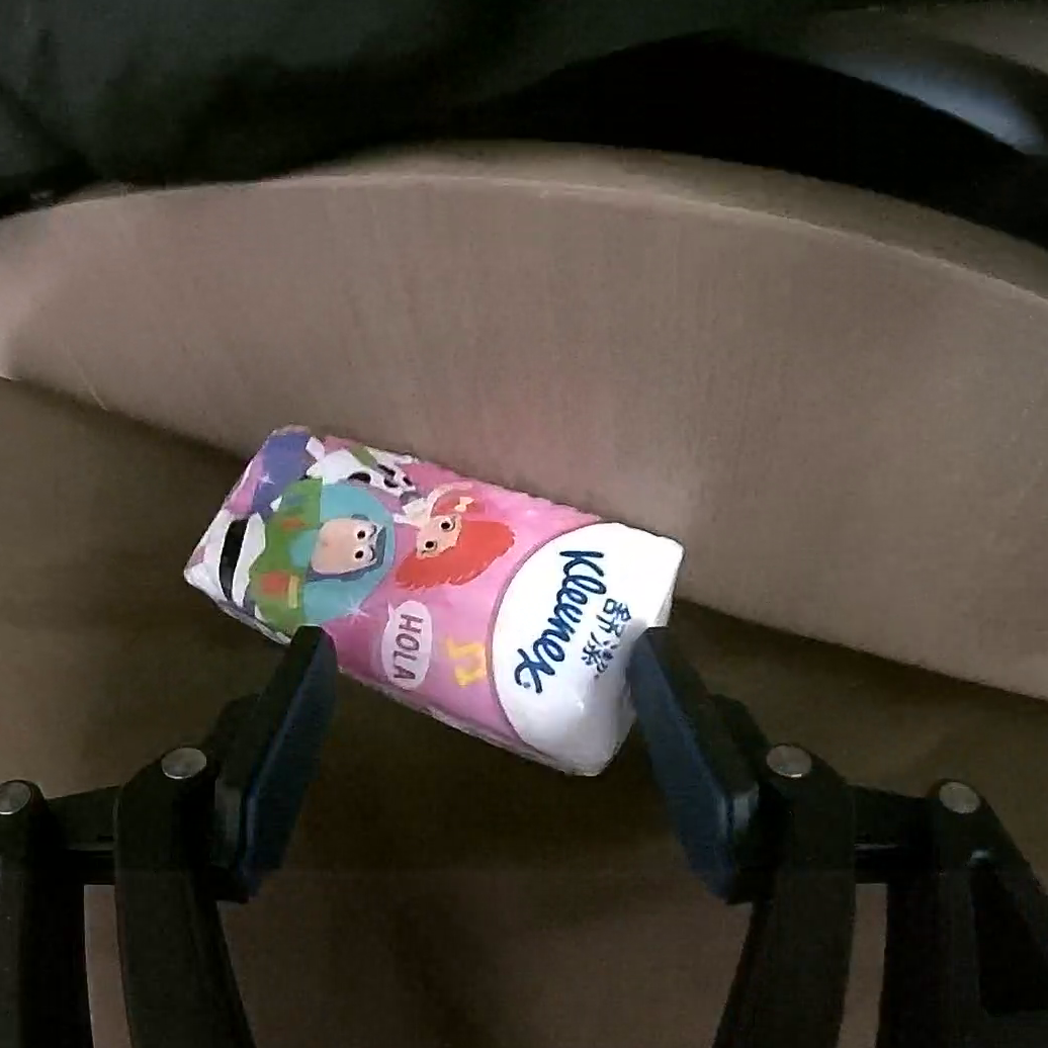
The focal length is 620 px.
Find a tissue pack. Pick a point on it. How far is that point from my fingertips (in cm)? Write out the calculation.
Where the fingertips would meet: pixel (483, 650), depth: about 12.9 cm
Tissue pack: pixel (434, 594), depth: about 12.3 cm
Forward = object depth - fingertip depth = 12.3 - 12.9 = -0.6 cm
Right of the fingertips: about -1.0 cm
Down from the fingertips: about -1.3 cm
Total distance = sqrt(forward^2 + right^2 + down^2) = sqrt((-0.6)^2 + (-1.0)^2 + (-1.3)^2) = 1.7 cm
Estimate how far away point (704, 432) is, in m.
0.100
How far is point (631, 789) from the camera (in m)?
0.116
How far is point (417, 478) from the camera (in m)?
0.142
